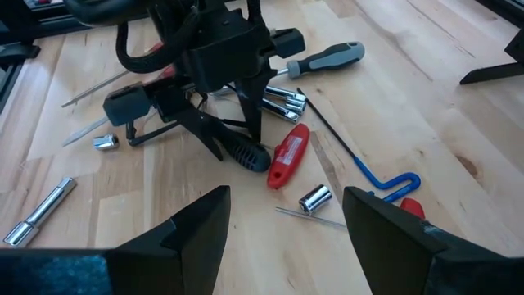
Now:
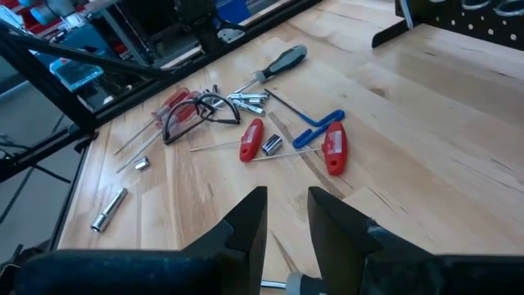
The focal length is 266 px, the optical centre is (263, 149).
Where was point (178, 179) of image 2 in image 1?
[162, 194]
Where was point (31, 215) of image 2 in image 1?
out of view
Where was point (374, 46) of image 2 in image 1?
[462, 83]
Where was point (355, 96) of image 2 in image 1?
[435, 158]
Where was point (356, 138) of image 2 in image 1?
hidden
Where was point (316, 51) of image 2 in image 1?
[381, 53]
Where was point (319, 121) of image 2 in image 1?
[385, 182]
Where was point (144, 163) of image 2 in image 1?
[109, 144]
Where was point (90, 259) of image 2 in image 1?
on the gripper
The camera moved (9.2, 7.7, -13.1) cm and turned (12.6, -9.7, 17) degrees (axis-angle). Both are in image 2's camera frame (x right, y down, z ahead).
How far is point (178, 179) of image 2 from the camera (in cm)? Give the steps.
Same point in image 1: (162, 194)
Lens distortion: small
Without the rotation = (162, 194) rotated by (-12.6, 9.7, -17) degrees = (231, 276)
Shift in y = 276 - 179 = 97 px
Pixels from centre = 276 - 149 = 127 px
Depth = (focal length * move down - pixels from centre * move ahead) / shift = (266 * 7.7 - 127 * (-13.1)) / 97 = (2048.2 - (-1663.7)) / 97 = 3711.9 / 97 = 38.3 cm
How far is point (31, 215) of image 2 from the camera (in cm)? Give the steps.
Same point in image 1: out of view, so can't triangulate
Depth ~ 202.6 cm
